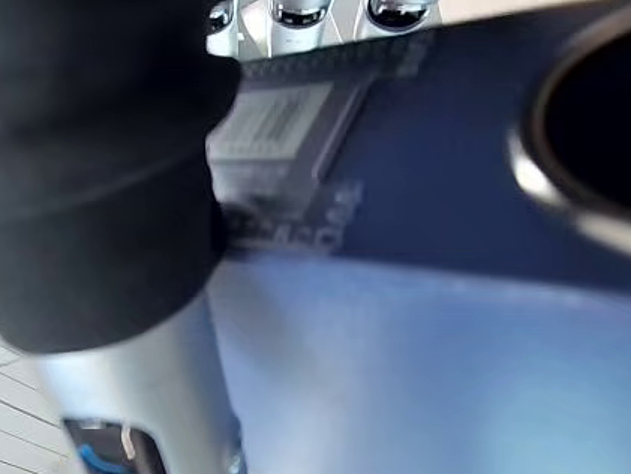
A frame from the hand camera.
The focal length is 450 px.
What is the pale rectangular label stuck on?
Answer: The dark blue surface
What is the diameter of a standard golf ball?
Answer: About 43 mm
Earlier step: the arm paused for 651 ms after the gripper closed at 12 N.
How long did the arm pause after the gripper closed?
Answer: It paused for 651 ms.
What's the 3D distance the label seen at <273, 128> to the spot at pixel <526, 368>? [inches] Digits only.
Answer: 2.3
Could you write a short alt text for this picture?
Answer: A blurry close-up of a dark blue surface with a round metal-rimmed opening, beside a black and silver cylindrical part.
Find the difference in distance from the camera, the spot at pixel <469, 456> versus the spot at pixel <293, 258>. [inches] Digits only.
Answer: 1.2
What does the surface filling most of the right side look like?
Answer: Smooth, dark blue on top, shiny pale blue below
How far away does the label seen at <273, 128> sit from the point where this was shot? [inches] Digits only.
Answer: 3.6
